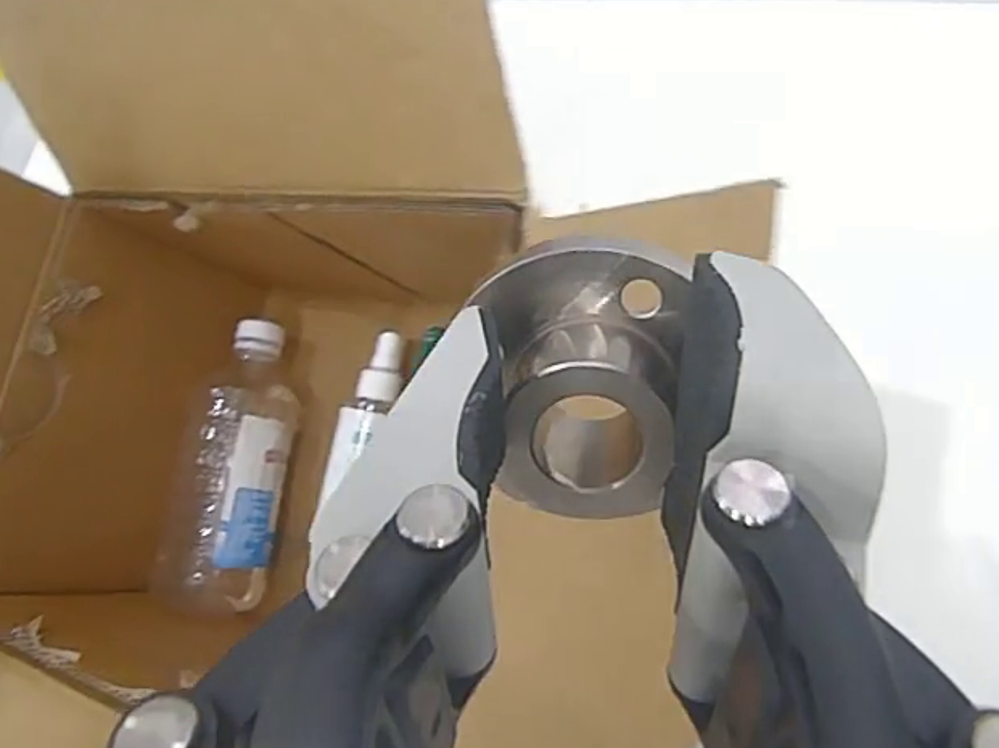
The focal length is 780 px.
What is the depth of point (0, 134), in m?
1.908
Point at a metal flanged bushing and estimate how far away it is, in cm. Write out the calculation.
Pixel: (591, 317)
Edge pixels: (558, 514), (585, 238)
Span in pixels = sqrt((585 - 558)**2 + (514 - 238)**2) = 277 px
Physical span ~ 4.7 cm
Depth = focal length * physical span / span in pixels = 780 * 4.7 / 277 = 13.2 cm
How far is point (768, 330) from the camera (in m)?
0.106
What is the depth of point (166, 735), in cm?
6.9
